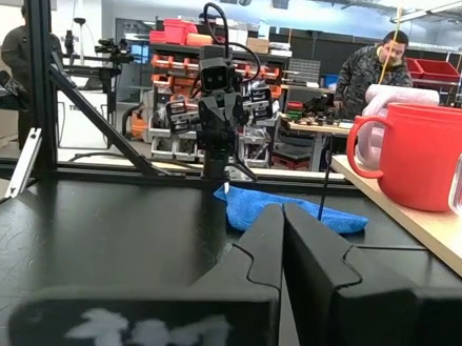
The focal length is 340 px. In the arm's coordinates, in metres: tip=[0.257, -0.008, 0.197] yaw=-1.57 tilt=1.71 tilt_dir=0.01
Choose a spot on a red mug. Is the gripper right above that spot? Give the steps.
Red mug: at (430, 131)
Spot straight below the gripper: below the image
Offset right in the image ≈ 0.148 m
Offset up in the image ≈ 0.187 m
Image right, in the arm's axes = (cos(yaw), sin(yaw)) = (cos(-1.57), sin(-1.57)) = (0.001, -1.000)
Image up, in the arm's axes = (-sin(yaw), cos(yaw)) = (1.000, 0.001)
Move = offset right × image right + offset up × image up = 0.148 × (0.001, -1.000) + 0.187 × (1.000, 0.001) = (0.187, -0.148) m
Goal = tip + move = (0.257, -0.008) + (0.187, -0.148) = (0.444, -0.156) m
Length of the move = √(0.187² + (-0.148)²) = 0.238 m
Lined up (within 0.02 m)? 0.238 ≥ 0.02, so no
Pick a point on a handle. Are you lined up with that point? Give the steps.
Handle: at (361, 120)
Spot straight below the gripper: below the image
Offset right in the image ≈ 0.098 m
Offset up in the image ≈ 0.223 m
Image right, in the arm's axes = (cos(yaw), sin(yaw)) = (cos(-1.57), sin(-1.57)) = (0.001, -1.000)
Image up, in the arm's axes = (-sin(yaw), cos(yaw)) = (1.000, 0.001)
Move = offset right × image right + offset up × image up = 0.098 × (0.001, -1.000) + 0.223 × (1.000, 0.001) = (0.223, -0.098) m
Goal = tip + move = (0.257, -0.008) + (0.223, -0.098) = (0.480, -0.106) m
Length of the move = √(0.223² + (-0.098)²) = 0.244 m
Lined up (within 0.02 m)? 0.244 ≥ 0.02, so no
